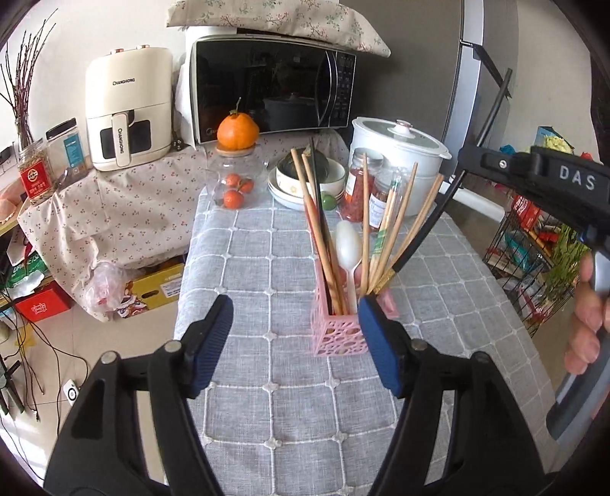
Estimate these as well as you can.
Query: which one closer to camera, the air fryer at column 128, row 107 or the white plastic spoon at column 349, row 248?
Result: The white plastic spoon
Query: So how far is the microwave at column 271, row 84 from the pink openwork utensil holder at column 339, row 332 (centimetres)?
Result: 52.7 cm
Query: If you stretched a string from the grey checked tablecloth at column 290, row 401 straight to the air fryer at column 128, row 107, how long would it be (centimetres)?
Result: 59.6 cm
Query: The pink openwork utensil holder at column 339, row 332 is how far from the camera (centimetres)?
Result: 22.3 cm
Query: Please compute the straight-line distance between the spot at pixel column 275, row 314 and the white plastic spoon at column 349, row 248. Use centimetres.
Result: 13.7 cm
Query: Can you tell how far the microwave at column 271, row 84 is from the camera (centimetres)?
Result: 46.2 cm
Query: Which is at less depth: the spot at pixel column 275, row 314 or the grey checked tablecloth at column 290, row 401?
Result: The grey checked tablecloth at column 290, row 401
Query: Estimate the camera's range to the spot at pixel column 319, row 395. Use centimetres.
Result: 22.1 cm
